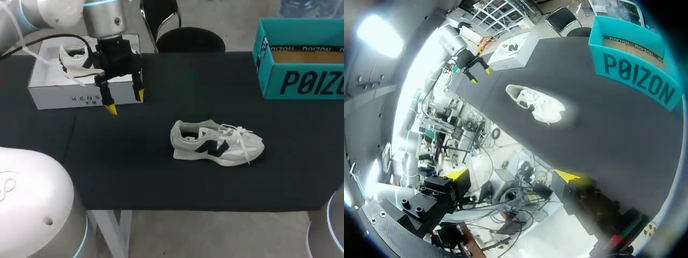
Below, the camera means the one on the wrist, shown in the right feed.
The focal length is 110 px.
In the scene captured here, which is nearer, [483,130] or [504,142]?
[504,142]

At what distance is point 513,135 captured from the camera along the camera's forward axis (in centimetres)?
56.3

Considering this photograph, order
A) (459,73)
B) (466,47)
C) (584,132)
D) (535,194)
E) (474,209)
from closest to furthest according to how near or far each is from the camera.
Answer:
(584,132) → (466,47) → (474,209) → (535,194) → (459,73)

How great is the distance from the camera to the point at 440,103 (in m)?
3.770

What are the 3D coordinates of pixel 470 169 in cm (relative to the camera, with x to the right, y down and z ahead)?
(-89.0, 81.7, 218.7)

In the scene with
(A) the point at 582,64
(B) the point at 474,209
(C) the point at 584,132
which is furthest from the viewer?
(B) the point at 474,209

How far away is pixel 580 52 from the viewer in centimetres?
39.1

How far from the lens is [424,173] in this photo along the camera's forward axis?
2.969m

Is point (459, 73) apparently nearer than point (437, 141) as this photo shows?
No

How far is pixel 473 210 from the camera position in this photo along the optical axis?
722 mm

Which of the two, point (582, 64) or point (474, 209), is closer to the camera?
point (582, 64)

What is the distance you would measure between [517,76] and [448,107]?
3.423 metres

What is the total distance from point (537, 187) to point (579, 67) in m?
1.078

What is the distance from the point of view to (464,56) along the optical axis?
1.351 ft

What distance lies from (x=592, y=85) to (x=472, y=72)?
4.904 ft

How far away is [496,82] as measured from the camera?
0.808m

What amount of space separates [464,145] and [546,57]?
2.124m

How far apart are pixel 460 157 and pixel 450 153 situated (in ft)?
2.908

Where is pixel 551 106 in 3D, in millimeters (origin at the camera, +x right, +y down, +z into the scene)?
(139, -85, 376)

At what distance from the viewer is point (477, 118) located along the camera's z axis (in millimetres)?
2315

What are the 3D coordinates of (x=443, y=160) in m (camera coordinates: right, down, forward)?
(-1.799, 0.799, 2.493)

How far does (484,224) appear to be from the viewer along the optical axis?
149.3 cm

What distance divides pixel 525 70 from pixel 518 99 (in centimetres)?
28.5
